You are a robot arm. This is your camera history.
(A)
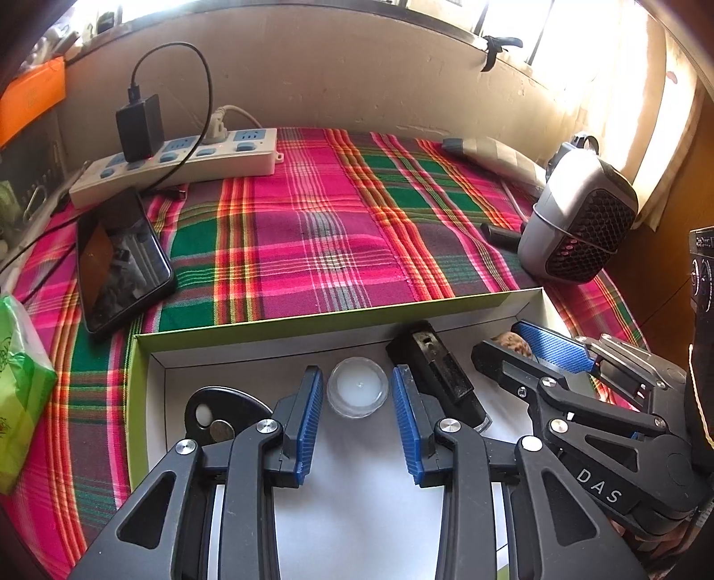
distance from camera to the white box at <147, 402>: 9.1 cm
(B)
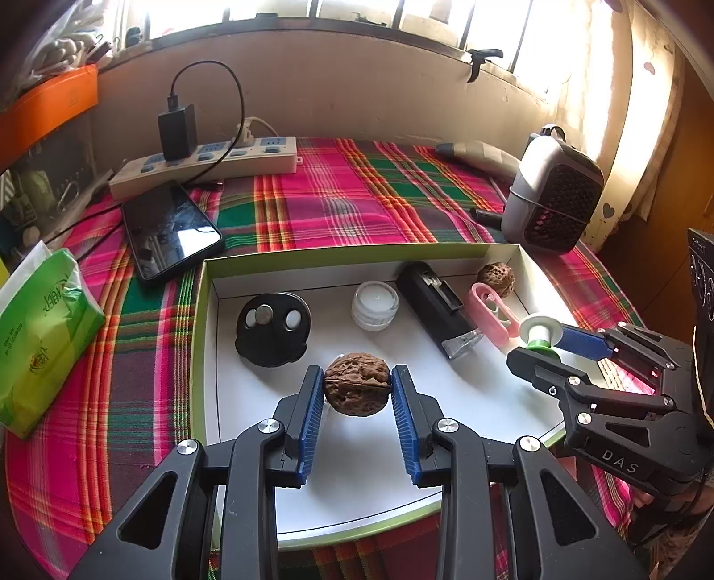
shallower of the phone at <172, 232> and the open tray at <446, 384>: The open tray
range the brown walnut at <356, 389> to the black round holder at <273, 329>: 5.4 cm
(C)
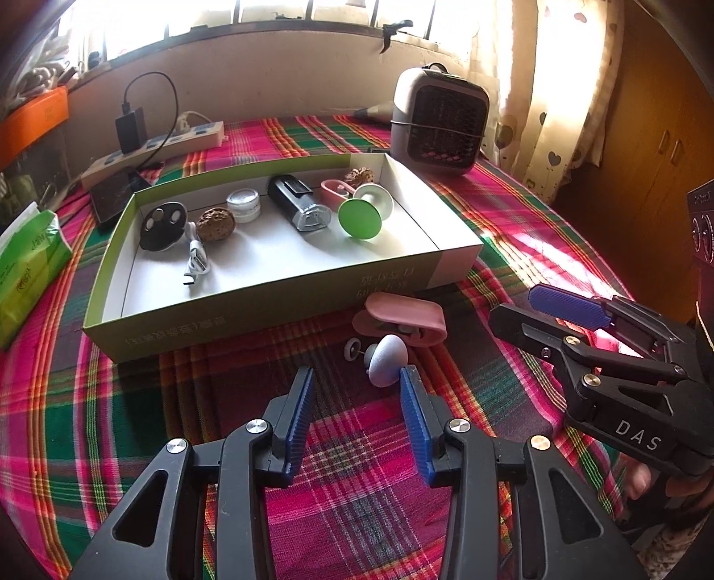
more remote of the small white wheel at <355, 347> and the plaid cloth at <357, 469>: The small white wheel
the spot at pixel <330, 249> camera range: 19.2 cm
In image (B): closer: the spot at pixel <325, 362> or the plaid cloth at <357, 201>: The spot at pixel <325, 362>
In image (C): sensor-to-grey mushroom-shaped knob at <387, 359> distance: 12.0 cm
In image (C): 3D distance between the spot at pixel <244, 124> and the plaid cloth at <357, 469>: 53.3 cm
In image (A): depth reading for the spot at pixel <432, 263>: 20.5 cm
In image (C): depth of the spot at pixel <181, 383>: 11.8 cm
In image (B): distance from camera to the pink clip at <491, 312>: 17.2 cm
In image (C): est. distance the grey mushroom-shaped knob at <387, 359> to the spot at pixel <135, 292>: 17.1 cm
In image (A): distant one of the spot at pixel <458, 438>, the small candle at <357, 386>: The small candle at <357, 386>
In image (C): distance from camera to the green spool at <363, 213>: 18.5 cm
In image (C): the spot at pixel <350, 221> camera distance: 19.3 cm
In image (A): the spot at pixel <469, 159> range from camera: 34.7 cm
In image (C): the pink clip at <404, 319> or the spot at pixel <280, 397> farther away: The pink clip at <404, 319>
